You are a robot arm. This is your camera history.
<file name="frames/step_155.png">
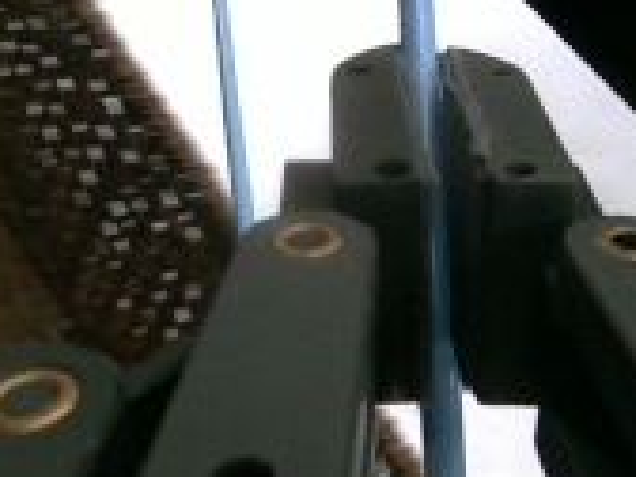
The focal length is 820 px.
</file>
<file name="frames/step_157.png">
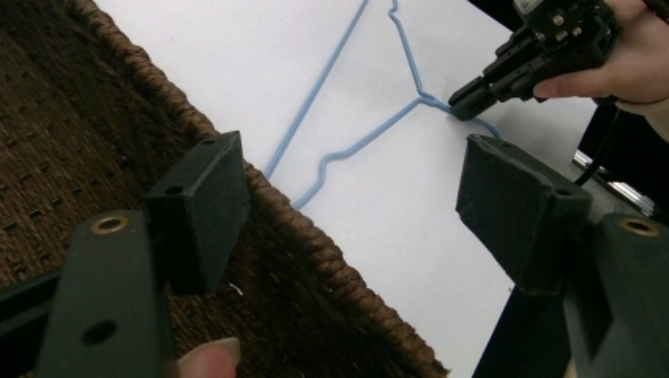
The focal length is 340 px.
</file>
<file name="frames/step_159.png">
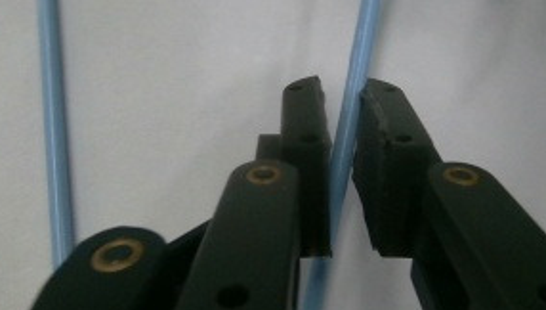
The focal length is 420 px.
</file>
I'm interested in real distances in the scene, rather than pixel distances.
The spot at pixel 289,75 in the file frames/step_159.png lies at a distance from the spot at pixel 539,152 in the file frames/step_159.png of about 3 inches.
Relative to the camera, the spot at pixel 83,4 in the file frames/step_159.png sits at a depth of 5 inches.
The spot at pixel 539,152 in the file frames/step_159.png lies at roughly 5 inches from the camera.
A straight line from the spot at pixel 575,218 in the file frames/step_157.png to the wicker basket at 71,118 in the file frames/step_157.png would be 11 inches long.
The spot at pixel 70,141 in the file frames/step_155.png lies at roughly 11 inches from the camera.
